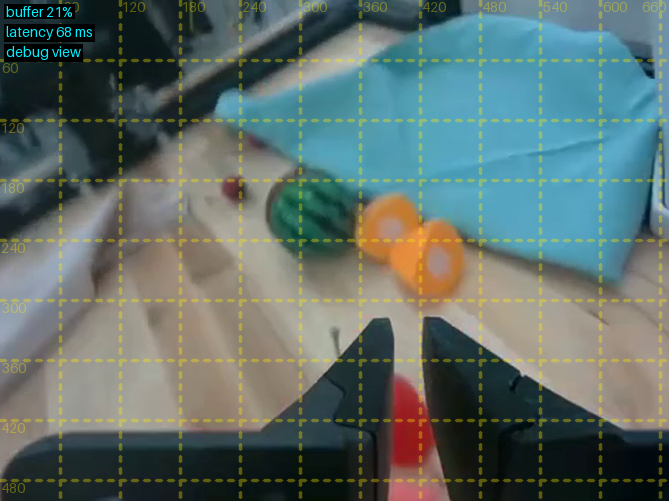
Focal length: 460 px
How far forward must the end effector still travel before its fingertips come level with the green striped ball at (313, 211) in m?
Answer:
Looks like 0.191 m.
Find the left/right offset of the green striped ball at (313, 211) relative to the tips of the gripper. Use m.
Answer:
It's 0.043 m to the left.
